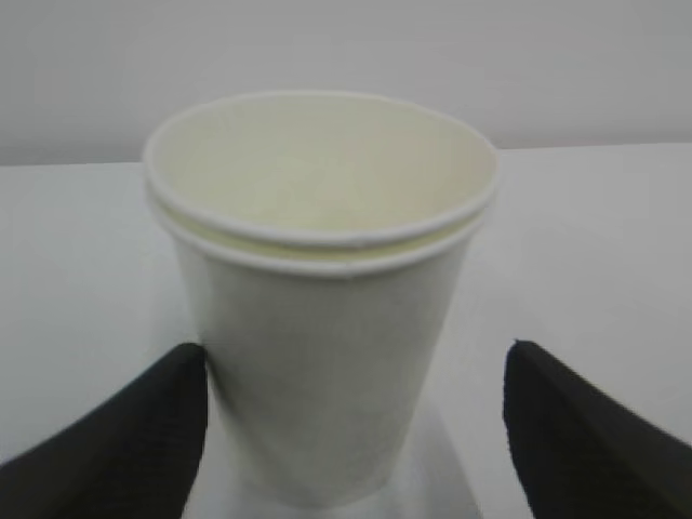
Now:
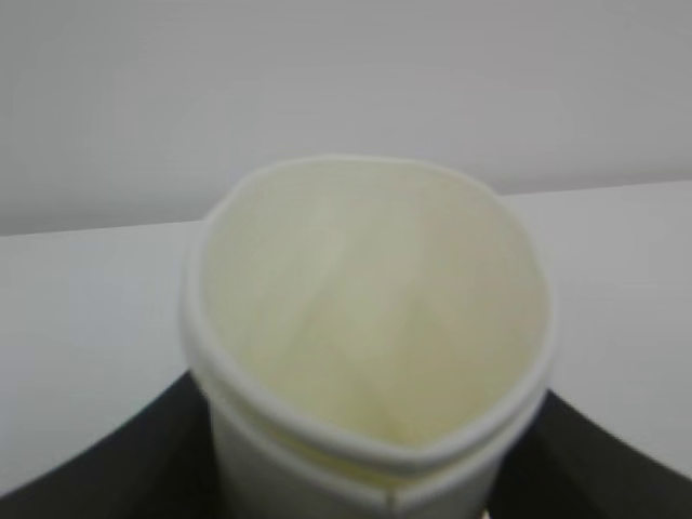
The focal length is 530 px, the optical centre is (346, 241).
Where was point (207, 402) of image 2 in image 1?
on the gripper
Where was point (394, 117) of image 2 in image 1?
[425, 71]
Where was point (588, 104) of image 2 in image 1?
[617, 66]
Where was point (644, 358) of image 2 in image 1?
[642, 300]
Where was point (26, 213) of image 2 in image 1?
[83, 148]
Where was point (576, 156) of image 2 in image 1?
[601, 117]
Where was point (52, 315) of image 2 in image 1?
[114, 236]
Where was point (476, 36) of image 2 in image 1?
out of view
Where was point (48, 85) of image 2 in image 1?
[107, 29]
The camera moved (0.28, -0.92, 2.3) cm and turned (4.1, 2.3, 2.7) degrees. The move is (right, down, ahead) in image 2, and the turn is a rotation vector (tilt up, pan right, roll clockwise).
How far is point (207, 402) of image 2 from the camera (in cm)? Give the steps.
In image 1: it moves with the camera, so can't triangulate
Estimated depth ≈ 9.3 cm
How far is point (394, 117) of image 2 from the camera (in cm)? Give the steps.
In image 1: (425, 71)
Lens distortion: small
Without the rotation = (425, 71) rotated by (-4.1, -2.3, -2.7) degrees = (395, 110)
Shift in y = 110 − 117 = -7 px, too small to triangulate
Estimated depth ≈ 30.9 cm
